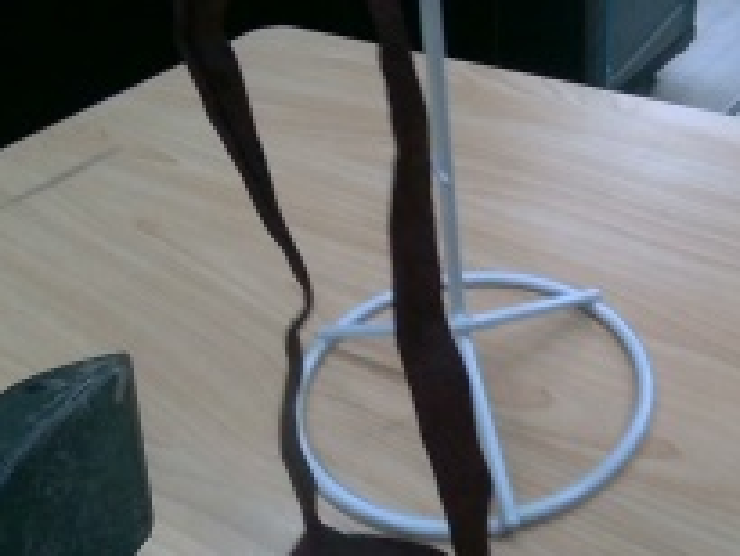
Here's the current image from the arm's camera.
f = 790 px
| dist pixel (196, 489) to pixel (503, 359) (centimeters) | 12 |
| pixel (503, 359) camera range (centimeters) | 31 |
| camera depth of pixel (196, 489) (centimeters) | 28 |
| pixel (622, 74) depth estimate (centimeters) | 170 |
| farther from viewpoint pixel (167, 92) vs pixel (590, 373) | pixel (167, 92) |
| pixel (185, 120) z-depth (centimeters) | 54 |
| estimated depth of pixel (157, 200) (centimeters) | 45 |
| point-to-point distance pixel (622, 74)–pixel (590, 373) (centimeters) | 156 |
